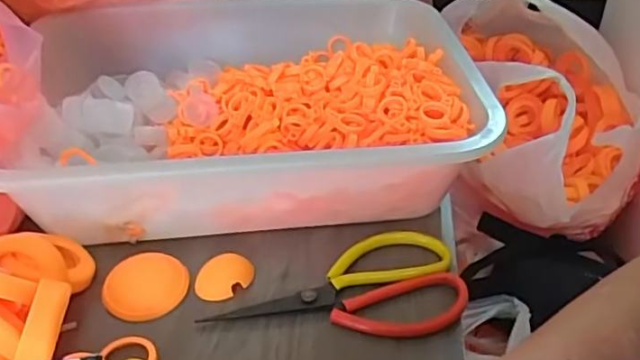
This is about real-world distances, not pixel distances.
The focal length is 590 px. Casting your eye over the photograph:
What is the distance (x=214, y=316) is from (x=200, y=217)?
0.078 meters

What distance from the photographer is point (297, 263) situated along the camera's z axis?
439mm

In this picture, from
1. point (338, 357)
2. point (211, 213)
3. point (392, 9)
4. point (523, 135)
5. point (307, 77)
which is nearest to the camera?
point (338, 357)

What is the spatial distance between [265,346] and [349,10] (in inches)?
14.43

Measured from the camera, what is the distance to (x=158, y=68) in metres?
0.649

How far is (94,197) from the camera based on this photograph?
0.396m

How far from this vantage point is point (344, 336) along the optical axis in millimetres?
379

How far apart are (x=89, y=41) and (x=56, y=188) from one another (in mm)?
279

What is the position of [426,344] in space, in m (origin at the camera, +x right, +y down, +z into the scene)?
(0.069, 0.106, 0.374)

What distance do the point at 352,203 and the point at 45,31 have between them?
1.206 ft

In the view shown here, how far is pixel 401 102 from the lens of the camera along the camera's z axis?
1.491 feet

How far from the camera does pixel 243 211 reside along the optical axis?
43.2 cm

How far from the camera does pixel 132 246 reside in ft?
1.479

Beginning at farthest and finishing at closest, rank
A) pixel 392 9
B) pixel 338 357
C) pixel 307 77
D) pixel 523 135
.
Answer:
1. pixel 523 135
2. pixel 392 9
3. pixel 307 77
4. pixel 338 357

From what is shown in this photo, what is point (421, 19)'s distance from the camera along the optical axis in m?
0.591

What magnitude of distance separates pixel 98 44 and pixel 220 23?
12.2cm

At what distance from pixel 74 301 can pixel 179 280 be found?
0.220 ft

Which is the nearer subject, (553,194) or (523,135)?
(553,194)

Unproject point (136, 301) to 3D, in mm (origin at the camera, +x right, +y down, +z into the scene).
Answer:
(-120, 80, 397)

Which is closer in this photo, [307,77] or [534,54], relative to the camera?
[307,77]

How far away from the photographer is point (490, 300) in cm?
58.7

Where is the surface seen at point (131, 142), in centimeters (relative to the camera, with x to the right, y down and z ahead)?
(-15.9, -3.2, 51.6)

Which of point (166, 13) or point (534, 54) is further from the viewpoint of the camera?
point (534, 54)
